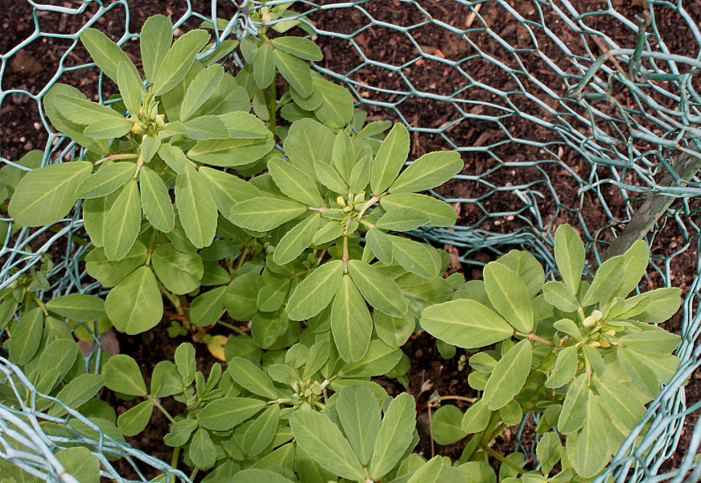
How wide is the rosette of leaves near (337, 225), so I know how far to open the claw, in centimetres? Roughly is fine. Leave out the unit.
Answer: 8
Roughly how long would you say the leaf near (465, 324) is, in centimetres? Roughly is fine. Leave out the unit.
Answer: 3
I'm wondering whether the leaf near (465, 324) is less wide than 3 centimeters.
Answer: Yes.
